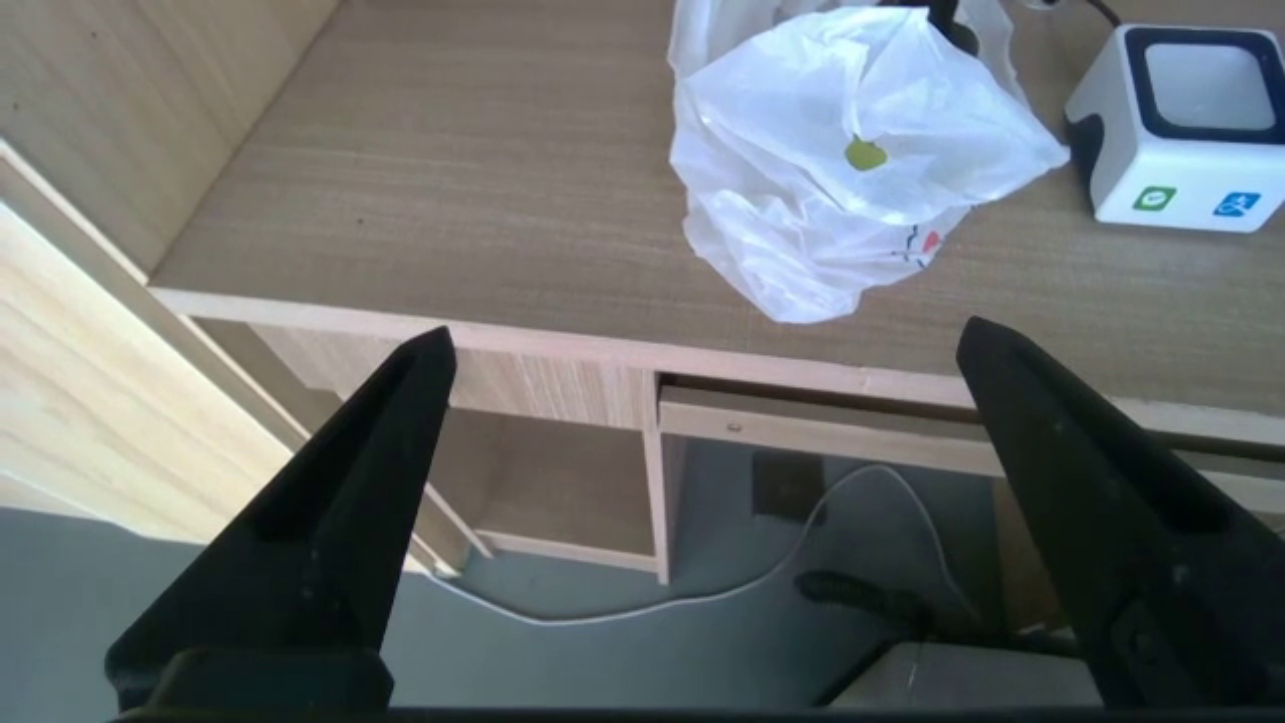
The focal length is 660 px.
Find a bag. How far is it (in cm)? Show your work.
Location: (854, 131)
Edge pixels: (671, 161), (1065, 161)
Span in the image = 1065 − 671 = 394 px
True span ≈ 19.1 cm
Distance = focal length × true span ÷ span in the image = 660 × 19.1 ÷ 394 = 32.0 cm
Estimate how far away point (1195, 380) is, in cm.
33.9
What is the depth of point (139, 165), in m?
0.382
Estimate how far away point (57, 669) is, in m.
0.962
